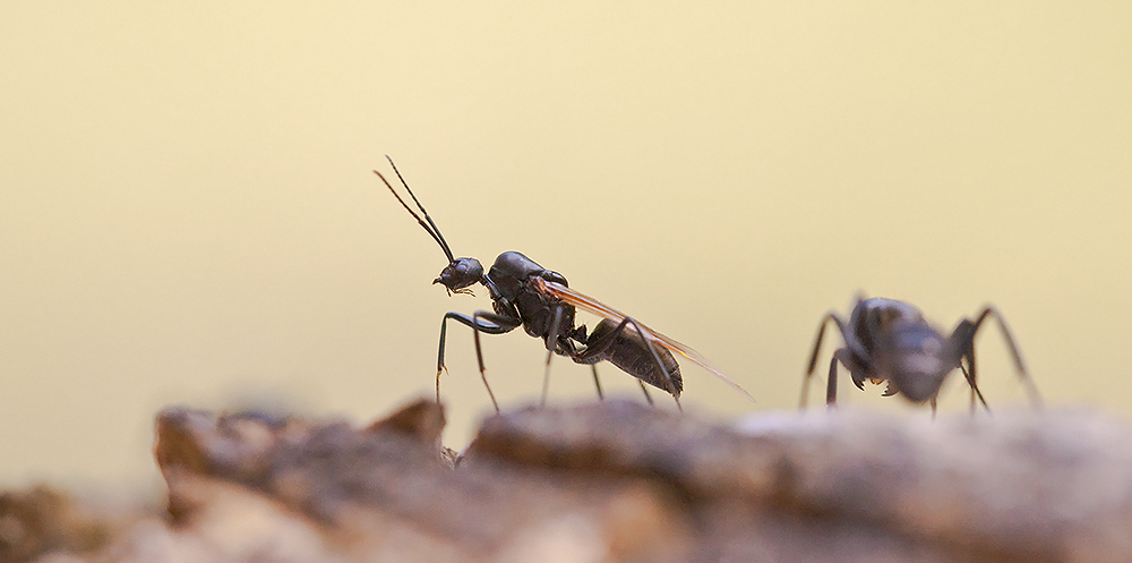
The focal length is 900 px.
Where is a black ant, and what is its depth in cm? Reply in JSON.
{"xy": [554, 316], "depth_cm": 3.2}
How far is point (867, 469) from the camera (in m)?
0.014
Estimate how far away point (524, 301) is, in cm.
3.4
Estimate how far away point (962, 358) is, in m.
0.024
